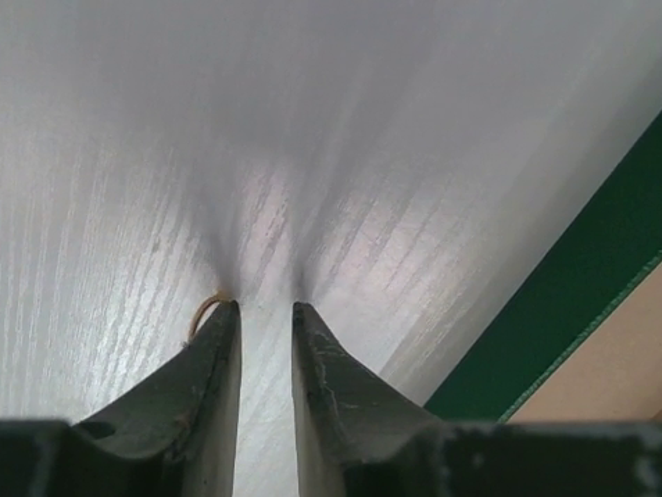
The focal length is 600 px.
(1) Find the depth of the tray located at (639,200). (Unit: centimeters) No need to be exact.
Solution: Around 13 centimeters
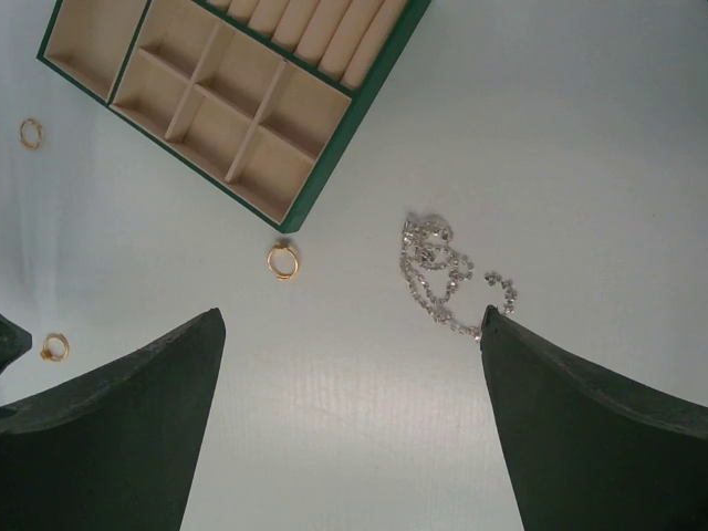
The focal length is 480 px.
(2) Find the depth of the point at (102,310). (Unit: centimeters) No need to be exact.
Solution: Around 36 centimeters
